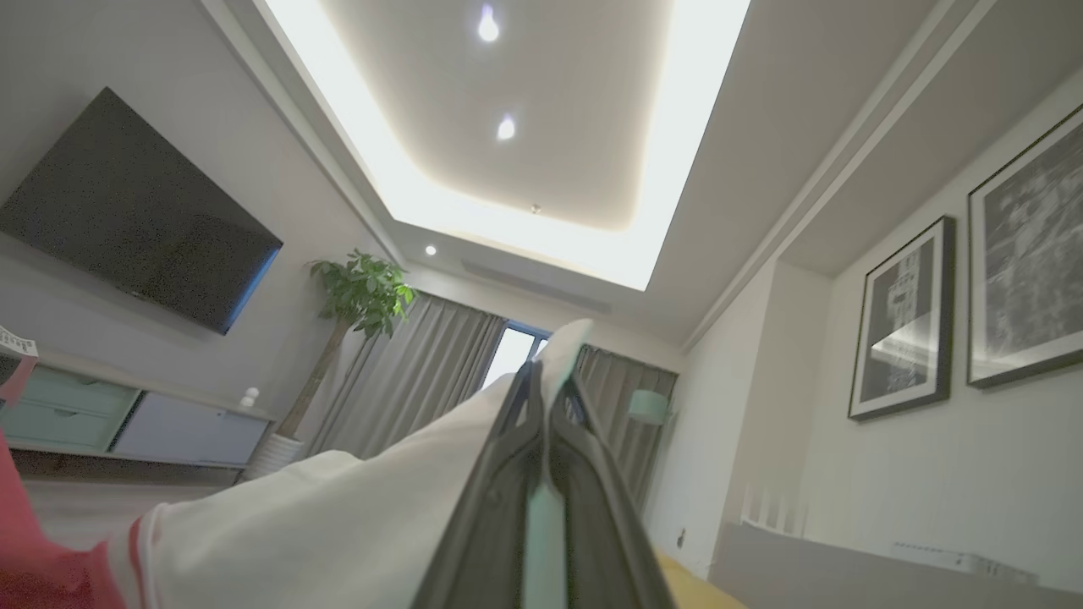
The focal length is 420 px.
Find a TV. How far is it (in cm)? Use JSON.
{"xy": [118, 208], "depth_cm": 182.7}
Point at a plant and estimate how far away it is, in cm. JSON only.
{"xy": [370, 297], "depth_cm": 333.8}
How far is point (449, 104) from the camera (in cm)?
236.5
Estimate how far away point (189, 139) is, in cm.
209.5
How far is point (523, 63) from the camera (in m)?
1.950
